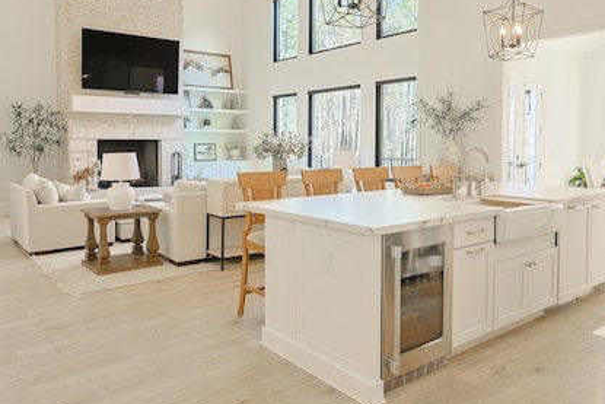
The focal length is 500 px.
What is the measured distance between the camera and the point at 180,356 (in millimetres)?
2993

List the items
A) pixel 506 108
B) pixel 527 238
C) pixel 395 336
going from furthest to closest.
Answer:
pixel 506 108
pixel 527 238
pixel 395 336

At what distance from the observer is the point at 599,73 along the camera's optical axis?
9.19 meters

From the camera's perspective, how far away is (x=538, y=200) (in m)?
3.44

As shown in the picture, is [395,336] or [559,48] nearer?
[395,336]

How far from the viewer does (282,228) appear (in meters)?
2.97

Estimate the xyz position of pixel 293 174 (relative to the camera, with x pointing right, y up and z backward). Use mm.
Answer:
(-114, 351, -6154)

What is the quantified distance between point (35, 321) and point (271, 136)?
22.7 ft

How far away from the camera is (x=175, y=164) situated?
9742 mm

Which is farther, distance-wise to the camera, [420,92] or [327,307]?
[420,92]

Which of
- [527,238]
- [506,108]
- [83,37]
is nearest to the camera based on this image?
[527,238]

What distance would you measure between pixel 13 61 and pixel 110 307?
6.65 metres

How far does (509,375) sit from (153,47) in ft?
27.6

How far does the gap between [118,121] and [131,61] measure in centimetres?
113

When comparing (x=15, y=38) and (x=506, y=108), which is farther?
(x=15, y=38)

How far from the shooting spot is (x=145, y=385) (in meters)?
2.65

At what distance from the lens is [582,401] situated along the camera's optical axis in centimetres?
261

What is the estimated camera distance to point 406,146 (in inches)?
337

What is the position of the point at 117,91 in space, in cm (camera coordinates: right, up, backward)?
(-339, 203, -887)

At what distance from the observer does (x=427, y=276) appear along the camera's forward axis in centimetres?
272

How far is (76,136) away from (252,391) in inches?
286

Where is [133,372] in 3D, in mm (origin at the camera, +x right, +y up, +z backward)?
(-934, -932, -2791)

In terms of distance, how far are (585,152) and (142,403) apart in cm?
947
